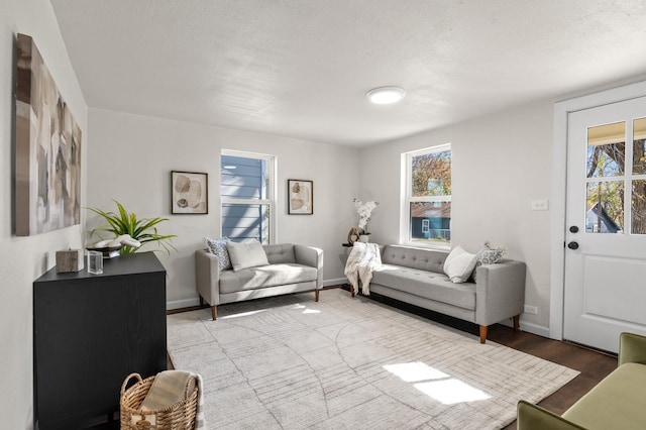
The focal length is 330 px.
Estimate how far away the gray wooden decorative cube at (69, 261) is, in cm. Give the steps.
Endpoints: (55, 261), (83, 261)
Actual size ≈ 14.7 cm
Apparent size = 83 - 55 = 28 px
Distance = focal length × actual size / apparent size = 330 × 14.7 / 28 = 173.2 cm
